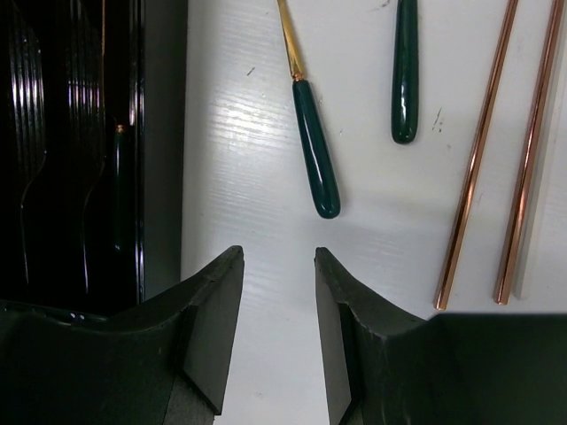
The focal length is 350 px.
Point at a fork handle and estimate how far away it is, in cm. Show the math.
Position in the image: (405, 71)
Edges: (393, 71), (418, 72)
Apparent size = √((418 - 393)² + (72 - 71)²) = 25 px
Actual size ≈ 1.3 cm
Depth = focal length × actual size / apparent size = 350 × 1.3 / 25 = 18.2 cm
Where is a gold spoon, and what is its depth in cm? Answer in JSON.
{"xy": [316, 146], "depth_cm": 20.7}
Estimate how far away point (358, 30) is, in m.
0.20
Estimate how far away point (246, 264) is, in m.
0.24
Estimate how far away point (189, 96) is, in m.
0.22
